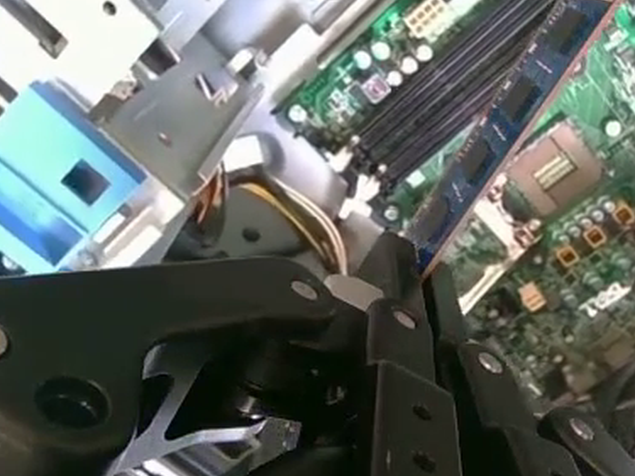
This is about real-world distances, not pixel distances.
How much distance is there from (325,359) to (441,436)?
2.6cm

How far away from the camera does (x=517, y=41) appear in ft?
1.046

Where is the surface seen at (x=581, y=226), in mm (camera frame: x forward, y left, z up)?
(355, -144, 7)

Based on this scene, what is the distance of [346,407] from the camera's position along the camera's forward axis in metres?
0.100

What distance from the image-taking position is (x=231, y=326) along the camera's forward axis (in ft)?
0.308

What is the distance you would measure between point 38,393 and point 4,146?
0.150 m

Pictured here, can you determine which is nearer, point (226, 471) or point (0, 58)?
point (0, 58)

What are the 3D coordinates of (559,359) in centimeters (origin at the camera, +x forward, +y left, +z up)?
(39.3, -14.8, -7.4)

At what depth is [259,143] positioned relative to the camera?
14.45 inches

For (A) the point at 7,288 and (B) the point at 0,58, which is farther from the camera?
(B) the point at 0,58

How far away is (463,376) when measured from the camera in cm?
10.9

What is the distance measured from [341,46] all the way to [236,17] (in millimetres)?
53

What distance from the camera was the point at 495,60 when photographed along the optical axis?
32.3cm

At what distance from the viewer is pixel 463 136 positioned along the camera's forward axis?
0.346 m

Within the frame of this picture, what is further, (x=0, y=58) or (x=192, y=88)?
(x=192, y=88)

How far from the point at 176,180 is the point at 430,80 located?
0.516 feet

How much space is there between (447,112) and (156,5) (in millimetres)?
141

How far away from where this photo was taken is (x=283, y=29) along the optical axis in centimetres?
34.5

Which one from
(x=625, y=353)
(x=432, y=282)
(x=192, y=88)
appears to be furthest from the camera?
(x=625, y=353)

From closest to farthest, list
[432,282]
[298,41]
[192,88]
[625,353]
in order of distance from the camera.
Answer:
1. [432,282]
2. [192,88]
3. [298,41]
4. [625,353]

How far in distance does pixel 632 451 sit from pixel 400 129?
0.636 ft

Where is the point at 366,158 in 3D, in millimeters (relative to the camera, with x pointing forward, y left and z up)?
(344, -25, 40)

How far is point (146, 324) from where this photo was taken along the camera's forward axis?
0.087m
